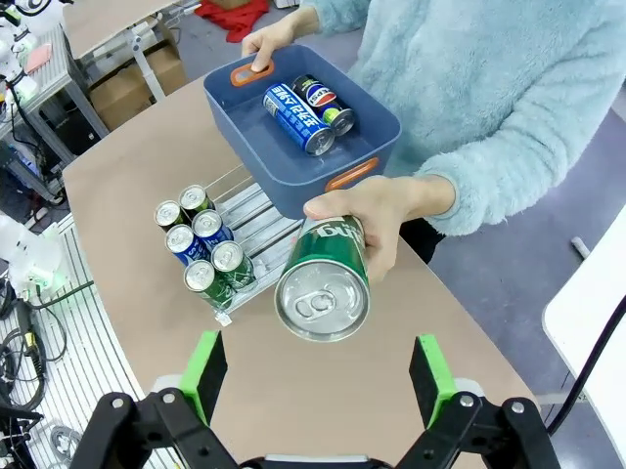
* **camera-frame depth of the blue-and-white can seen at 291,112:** 19.4 in.
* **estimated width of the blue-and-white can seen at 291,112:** 1.9 in.
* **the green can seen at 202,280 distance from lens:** 20.8 in.
